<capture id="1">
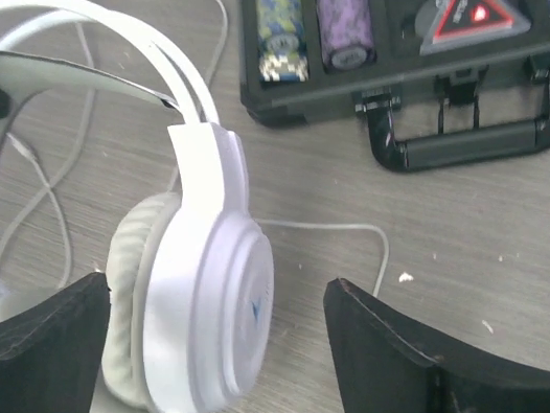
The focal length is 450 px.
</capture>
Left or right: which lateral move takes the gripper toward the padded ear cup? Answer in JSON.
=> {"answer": "left"}
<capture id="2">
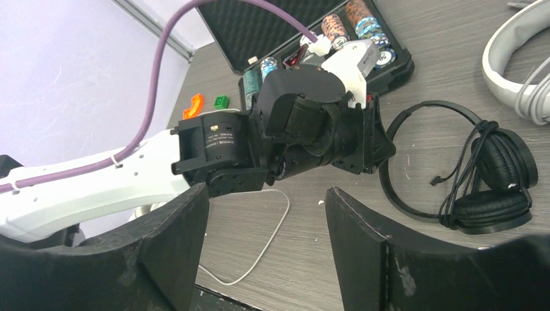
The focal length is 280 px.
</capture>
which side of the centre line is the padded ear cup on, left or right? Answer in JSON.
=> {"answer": "right"}
